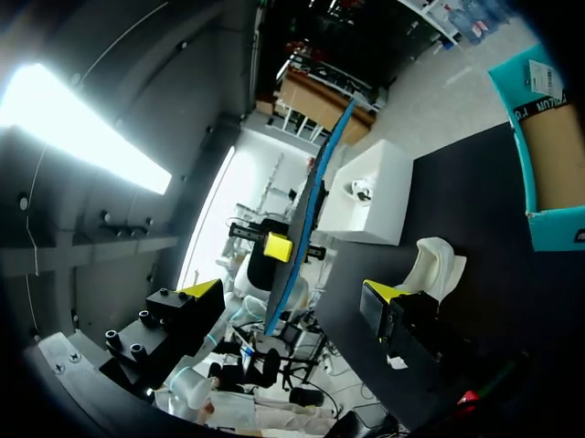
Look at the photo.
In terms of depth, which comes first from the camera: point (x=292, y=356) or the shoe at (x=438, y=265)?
Pretty sure it's the shoe at (x=438, y=265).
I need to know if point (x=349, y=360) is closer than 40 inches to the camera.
yes
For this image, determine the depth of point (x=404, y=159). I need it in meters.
I'd estimate 0.542 meters.
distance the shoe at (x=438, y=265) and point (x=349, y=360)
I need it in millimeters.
Approximately 417 millimeters.
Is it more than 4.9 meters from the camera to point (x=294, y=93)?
no
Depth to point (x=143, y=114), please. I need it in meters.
Roughly 1.899 meters from the viewpoint.
